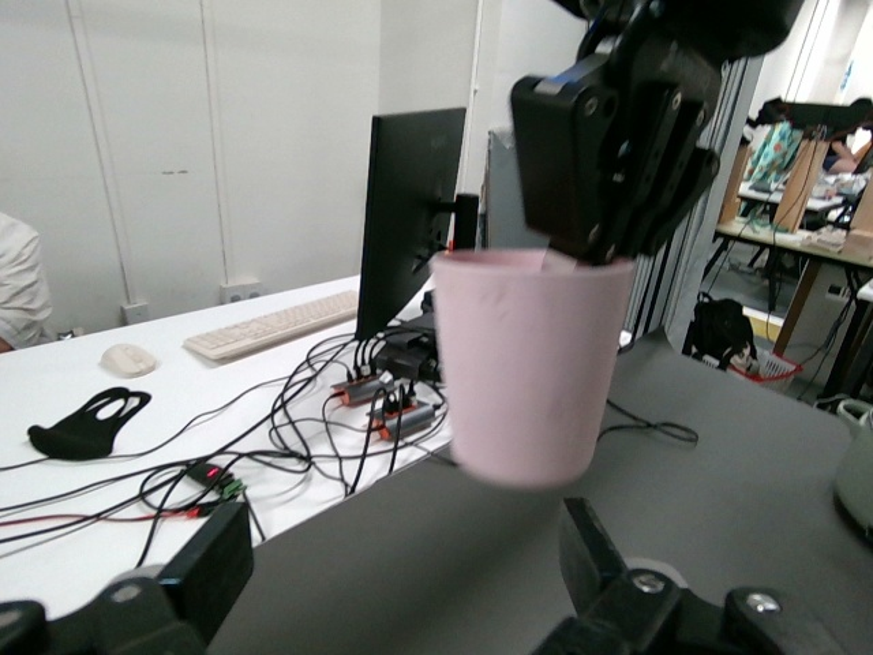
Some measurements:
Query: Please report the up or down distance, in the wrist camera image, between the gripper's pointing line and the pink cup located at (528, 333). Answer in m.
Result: Measured in the wrist cam image, the pink cup located at (528, 333)'s vertical distance from the end effector's aim line is 0.057 m up.
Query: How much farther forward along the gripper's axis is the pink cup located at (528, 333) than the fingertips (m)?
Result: The forward offset of the pink cup located at (528, 333) from the gripper's fingertips along the tool axis is 0.062 m.
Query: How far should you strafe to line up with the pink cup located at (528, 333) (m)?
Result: The sideways correction needed to align the end effector with the pink cup located at (528, 333) is 0.047 m to the right.
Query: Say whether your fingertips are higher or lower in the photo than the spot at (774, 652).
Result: The fingertips are higher in the photo.
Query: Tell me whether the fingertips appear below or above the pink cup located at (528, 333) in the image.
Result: The fingertips appear below the pink cup located at (528, 333) in the image.
